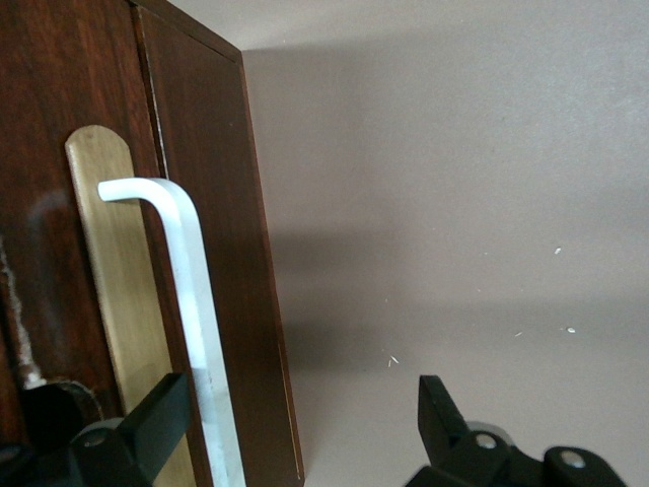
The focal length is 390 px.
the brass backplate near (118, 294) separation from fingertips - 8cm.
